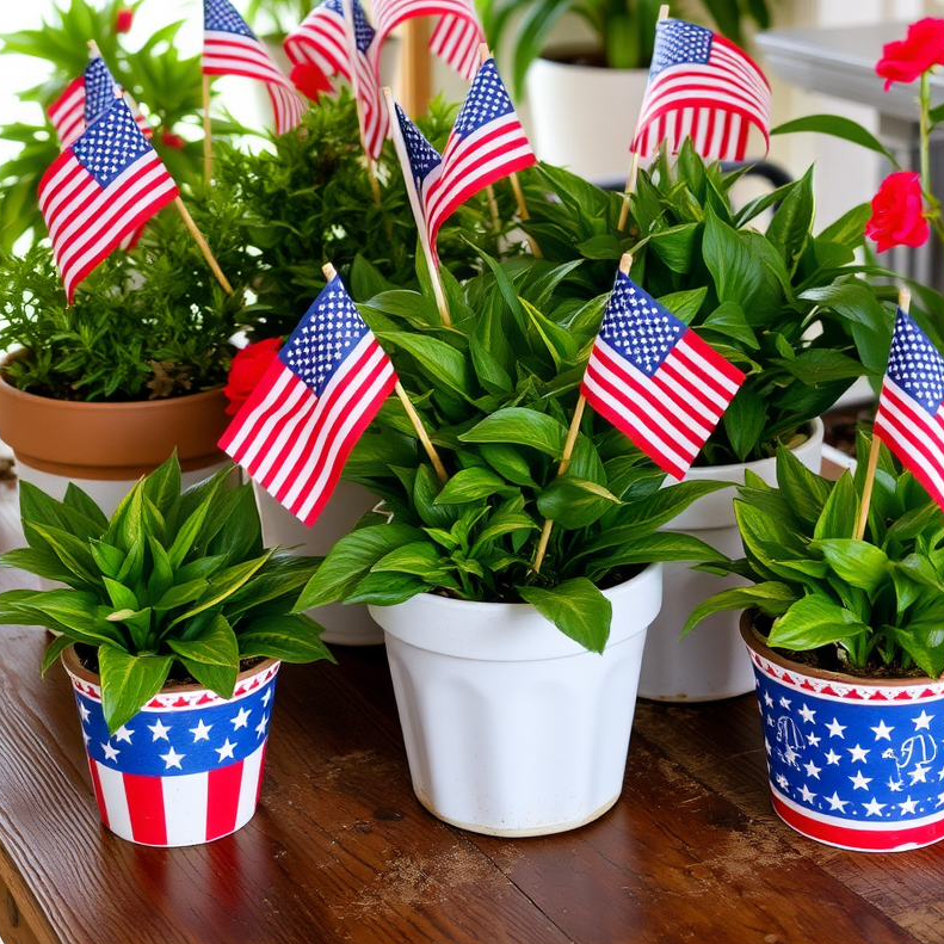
closest between the potted plant seen at (506, 556) and the wooden flag stick seen at (356, 68) = The potted plant.
closer one (the point at (173, 273), the point at (297, 469)) = The point at (297, 469).
camera depth of the pot with stars and stripes seen at (869, 748) = 1.36 meters.
camera depth of the point at (937, 400) = 1.33 meters.
